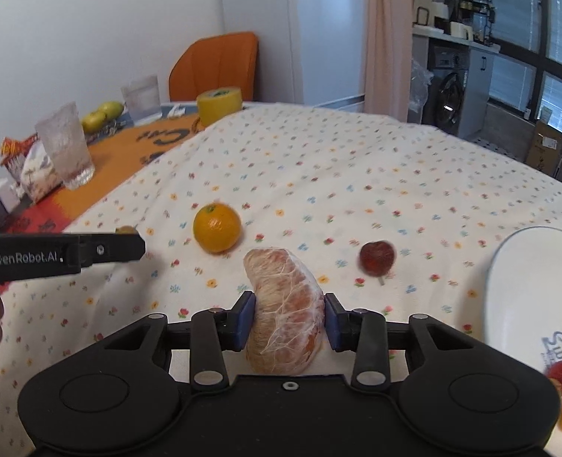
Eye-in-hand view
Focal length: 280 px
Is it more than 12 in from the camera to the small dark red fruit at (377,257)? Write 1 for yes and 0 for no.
0

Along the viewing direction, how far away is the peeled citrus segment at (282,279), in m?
0.142 m

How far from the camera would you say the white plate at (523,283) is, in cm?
14.3 cm

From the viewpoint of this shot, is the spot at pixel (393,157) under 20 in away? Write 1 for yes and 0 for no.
1

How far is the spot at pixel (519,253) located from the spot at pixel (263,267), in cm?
18.4 cm

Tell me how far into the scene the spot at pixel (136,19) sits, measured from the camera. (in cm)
80.1 cm

